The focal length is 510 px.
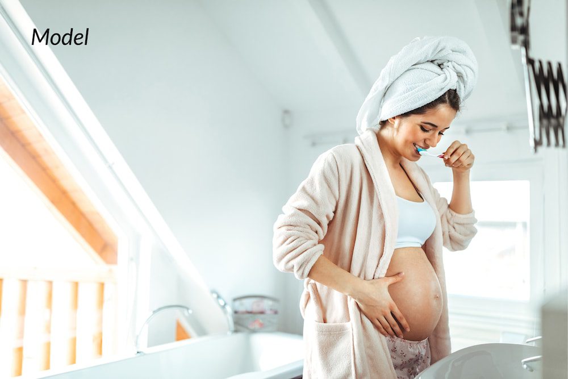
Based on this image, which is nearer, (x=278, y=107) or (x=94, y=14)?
(x=94, y=14)

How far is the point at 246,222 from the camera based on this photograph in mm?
2885

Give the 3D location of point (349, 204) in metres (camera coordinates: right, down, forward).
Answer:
(0.16, 0.04, 1.26)

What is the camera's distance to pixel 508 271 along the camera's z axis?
2.39 m

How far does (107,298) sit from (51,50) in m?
1.17

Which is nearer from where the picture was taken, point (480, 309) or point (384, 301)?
point (384, 301)

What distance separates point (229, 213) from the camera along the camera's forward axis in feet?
9.08

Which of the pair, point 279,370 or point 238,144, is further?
point 238,144

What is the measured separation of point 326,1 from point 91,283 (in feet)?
5.57

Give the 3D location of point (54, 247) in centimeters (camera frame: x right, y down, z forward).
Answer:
(-98, 25, 217)

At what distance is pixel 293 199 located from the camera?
1.23 m

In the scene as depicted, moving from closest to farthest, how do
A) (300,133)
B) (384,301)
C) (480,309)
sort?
(384,301), (480,309), (300,133)

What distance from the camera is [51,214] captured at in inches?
85.2

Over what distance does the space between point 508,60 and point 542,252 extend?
85 cm

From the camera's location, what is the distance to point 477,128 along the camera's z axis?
2383 mm

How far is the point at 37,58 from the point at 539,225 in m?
2.20

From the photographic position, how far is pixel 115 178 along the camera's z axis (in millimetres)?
2305

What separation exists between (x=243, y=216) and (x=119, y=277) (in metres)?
0.74

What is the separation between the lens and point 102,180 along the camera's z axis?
7.67 ft

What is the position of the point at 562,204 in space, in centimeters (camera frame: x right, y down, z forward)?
(110, 6, 201)

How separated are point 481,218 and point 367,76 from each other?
92 centimetres

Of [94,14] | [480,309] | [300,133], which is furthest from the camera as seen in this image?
[300,133]

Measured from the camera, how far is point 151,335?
254cm
